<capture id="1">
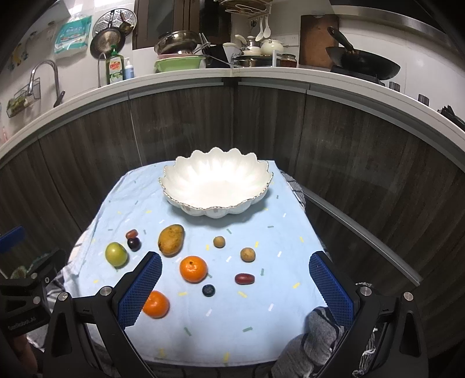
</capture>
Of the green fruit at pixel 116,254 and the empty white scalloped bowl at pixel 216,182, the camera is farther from the empty white scalloped bowl.
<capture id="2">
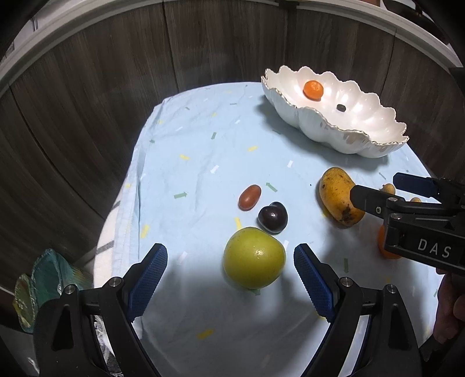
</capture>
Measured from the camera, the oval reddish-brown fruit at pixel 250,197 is 6.9 inches away.
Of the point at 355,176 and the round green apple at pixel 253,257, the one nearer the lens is the round green apple at pixel 253,257.
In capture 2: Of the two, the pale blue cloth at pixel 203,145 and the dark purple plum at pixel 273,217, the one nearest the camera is the dark purple plum.
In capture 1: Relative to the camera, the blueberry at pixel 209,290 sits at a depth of 10.3 inches.
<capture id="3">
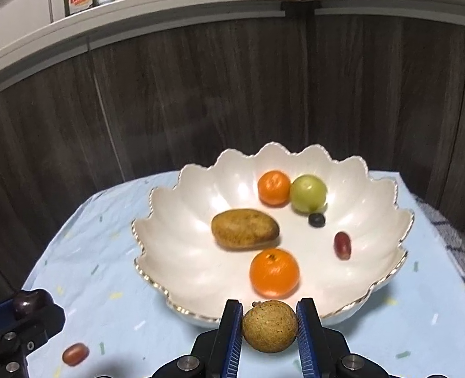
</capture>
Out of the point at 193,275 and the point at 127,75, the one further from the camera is the point at 127,75.
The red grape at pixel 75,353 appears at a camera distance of 8.8 inches.
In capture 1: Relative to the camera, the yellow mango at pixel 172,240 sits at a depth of 12.4 inches.
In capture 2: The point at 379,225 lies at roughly 6.3 inches from the camera.
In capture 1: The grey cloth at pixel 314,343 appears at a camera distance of 6.2 inches.
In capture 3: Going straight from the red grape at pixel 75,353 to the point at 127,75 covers 18.1 inches.
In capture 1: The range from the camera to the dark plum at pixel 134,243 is 12.6 inches.
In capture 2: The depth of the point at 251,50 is 16.9 inches.
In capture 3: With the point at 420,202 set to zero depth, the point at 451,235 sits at -2.6 inches.
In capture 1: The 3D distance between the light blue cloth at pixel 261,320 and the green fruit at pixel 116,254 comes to 11.1 inches.
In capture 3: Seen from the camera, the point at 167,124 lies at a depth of 22.5 inches.
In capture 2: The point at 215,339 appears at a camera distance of 4.3 inches.
